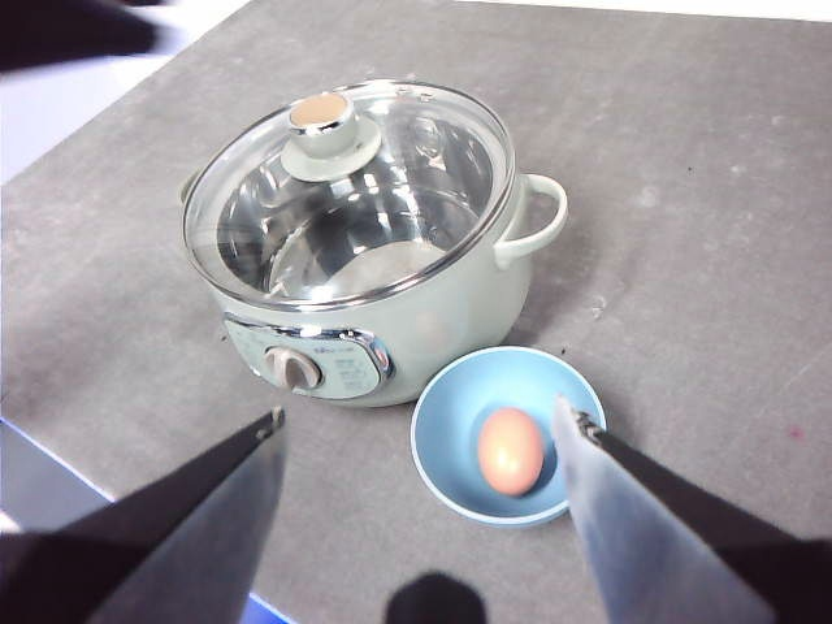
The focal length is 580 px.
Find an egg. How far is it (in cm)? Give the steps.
Position in the image: (508, 451)
Opposite edges: (510, 407), (510, 495)
Size in the image = 495 - 407 = 88 px
Physical size: about 5.6 cm
Depth = focal length * physical size / size in the image = 580 * 5.6 / 88 = 36.9 cm
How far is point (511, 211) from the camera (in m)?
0.381
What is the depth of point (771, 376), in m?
0.407
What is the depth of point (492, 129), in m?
0.419
